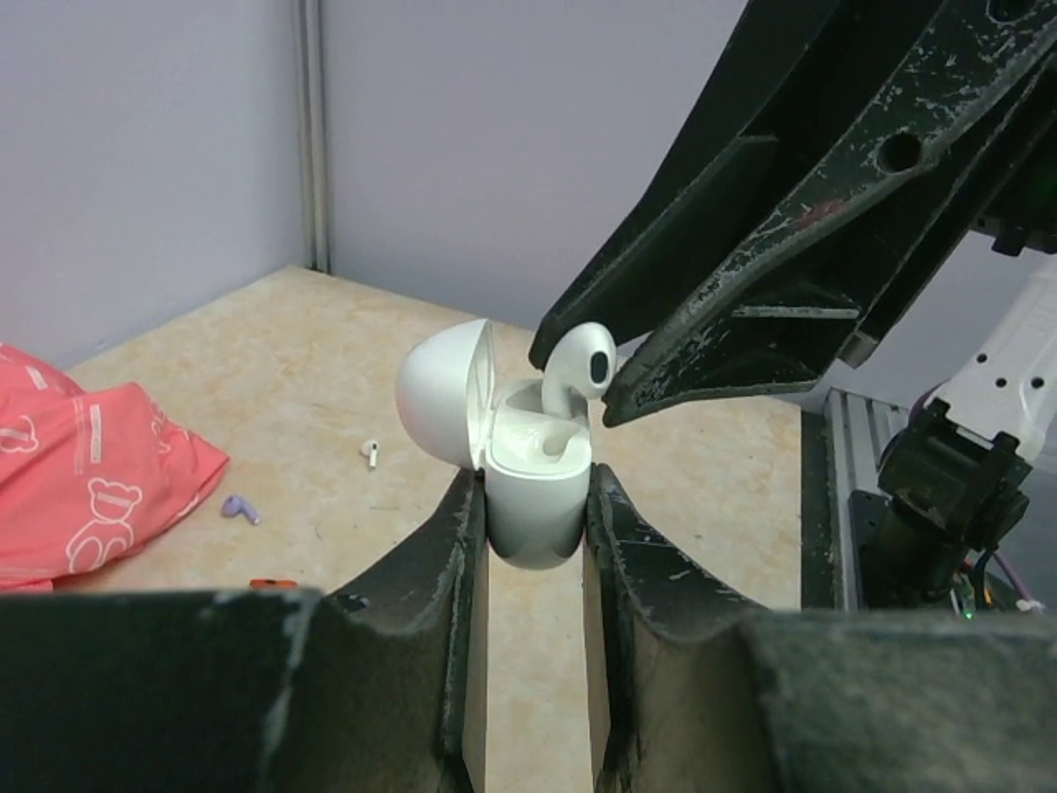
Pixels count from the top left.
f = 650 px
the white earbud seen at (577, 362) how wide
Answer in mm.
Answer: Roughly 13 millimeters
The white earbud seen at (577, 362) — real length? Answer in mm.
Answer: Roughly 20 millimeters
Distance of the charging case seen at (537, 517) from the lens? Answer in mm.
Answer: Roughly 119 millimeters
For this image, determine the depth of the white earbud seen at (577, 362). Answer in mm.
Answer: Roughly 126 millimeters
